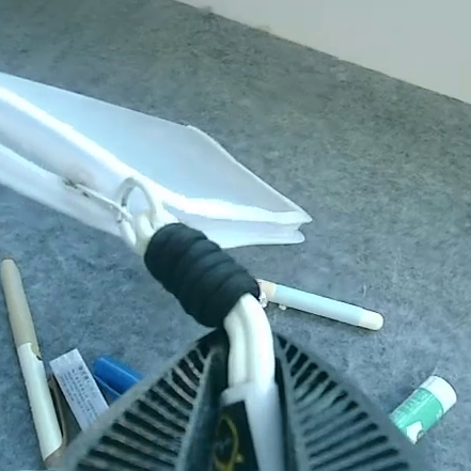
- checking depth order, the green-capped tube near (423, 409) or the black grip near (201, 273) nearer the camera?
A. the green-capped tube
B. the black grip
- B. the black grip
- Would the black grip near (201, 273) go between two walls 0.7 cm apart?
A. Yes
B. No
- B. No
